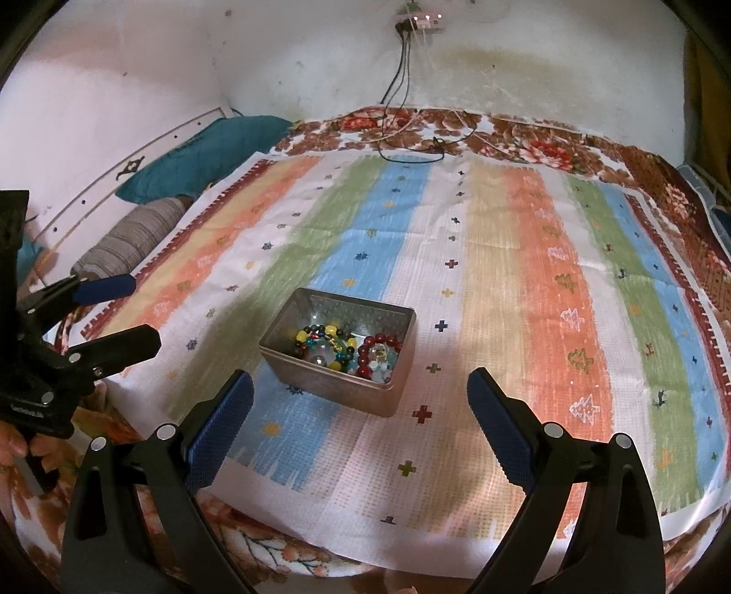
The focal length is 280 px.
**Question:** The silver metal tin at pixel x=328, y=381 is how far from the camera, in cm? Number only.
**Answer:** 24.7

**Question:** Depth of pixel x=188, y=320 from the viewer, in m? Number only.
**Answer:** 0.383

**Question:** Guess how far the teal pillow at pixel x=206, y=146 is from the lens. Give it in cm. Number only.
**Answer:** 75.9

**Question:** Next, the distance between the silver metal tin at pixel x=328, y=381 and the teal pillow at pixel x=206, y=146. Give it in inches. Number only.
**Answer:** 37.2

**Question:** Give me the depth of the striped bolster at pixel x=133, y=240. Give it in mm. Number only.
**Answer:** 541

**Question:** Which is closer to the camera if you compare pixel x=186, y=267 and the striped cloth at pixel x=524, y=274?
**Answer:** striped cloth at pixel x=524, y=274

